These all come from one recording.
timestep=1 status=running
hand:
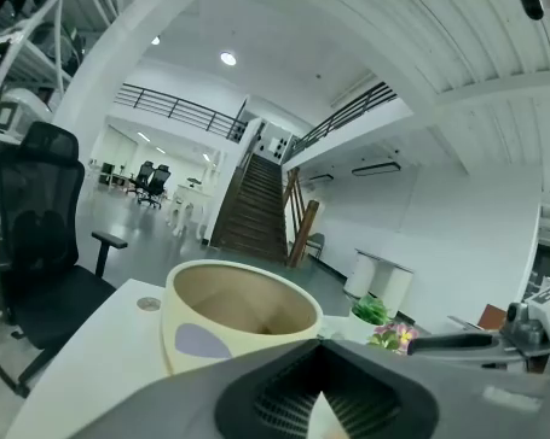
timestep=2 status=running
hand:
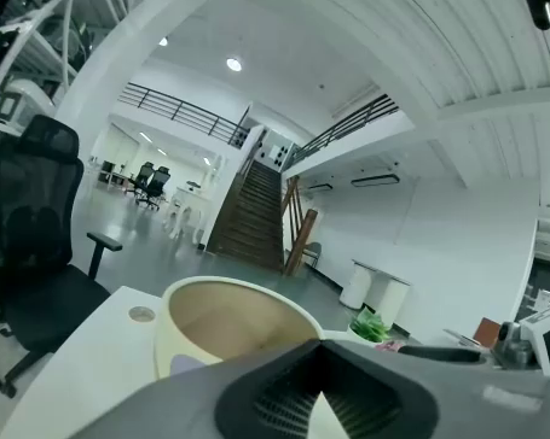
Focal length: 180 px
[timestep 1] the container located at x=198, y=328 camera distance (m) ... 0.12
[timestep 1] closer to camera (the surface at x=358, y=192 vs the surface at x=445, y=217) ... surface at x=445, y=217
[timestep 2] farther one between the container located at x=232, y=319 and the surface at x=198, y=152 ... surface at x=198, y=152
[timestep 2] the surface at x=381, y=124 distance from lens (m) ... 2.07
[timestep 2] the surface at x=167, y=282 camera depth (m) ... 1.52
